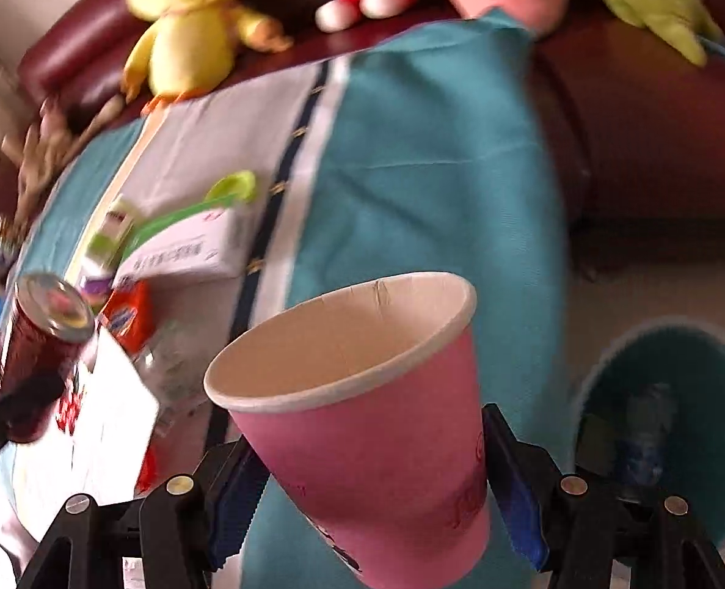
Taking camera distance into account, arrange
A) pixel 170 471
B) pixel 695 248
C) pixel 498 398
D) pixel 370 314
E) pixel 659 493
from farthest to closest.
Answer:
1. pixel 695 248
2. pixel 170 471
3. pixel 498 398
4. pixel 370 314
5. pixel 659 493

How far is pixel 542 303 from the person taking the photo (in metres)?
0.223

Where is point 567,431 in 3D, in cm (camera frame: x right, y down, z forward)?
(13.1, 8.7, 20.3)

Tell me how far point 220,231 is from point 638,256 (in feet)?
2.205

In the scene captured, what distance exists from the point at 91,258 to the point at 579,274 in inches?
33.49

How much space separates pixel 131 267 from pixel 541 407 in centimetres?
36.7

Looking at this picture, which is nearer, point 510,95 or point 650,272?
point 510,95

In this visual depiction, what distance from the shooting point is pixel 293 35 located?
0.658 metres

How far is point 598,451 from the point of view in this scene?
31.7 cm

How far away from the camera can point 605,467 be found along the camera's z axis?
30.6cm

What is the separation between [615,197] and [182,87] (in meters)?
0.793

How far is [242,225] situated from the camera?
0.321 metres

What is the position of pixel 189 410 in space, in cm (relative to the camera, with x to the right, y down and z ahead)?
(-13.6, 8.8, 26.1)

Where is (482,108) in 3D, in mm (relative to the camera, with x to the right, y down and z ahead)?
(111, -178, 313)

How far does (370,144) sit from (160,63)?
61.2 centimetres

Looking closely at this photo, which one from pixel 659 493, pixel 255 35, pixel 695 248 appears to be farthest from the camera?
pixel 255 35

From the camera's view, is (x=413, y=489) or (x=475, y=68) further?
(x=475, y=68)

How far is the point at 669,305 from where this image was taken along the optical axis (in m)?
0.617

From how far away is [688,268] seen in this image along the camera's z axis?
0.631 m

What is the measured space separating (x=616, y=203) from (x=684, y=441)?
1.026 feet

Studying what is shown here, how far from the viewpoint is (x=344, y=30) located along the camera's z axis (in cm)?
60.9

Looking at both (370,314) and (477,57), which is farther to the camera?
(477,57)

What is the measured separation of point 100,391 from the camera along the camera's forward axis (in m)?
0.282
